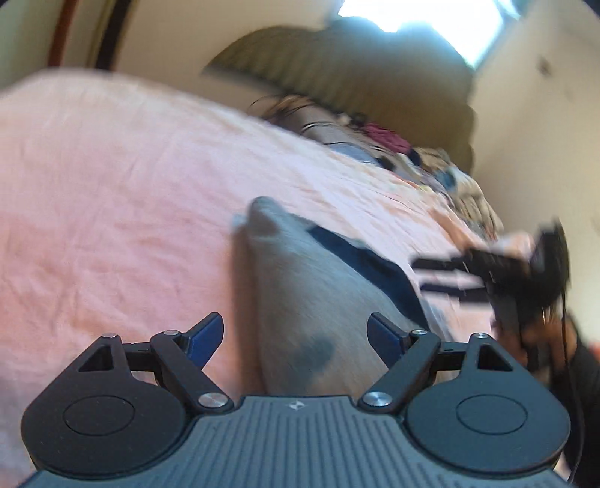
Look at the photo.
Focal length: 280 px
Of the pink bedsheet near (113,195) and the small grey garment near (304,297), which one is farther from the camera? the pink bedsheet
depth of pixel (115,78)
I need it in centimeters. 41.2 cm
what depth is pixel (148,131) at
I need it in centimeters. 33.3 cm
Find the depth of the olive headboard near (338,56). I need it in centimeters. 108.2 cm
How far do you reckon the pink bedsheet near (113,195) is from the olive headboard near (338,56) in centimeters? 126.7 cm
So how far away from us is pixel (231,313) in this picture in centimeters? 21.3 cm
